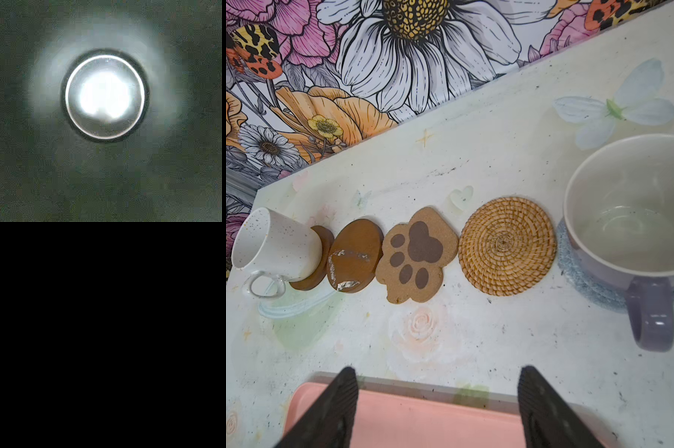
Lateral offset, tool tip to the lavender cup @ 648,232?
Options: left by 18 centimeters | right by 18 centimeters
right by 18 centimeters
What is the projected distance from the fingertips to the lavender cup @ 648,232 along the approach direction?
Options: 13 centimeters | 25 centimeters | 4 centimeters | 7 centimeters
13 centimeters
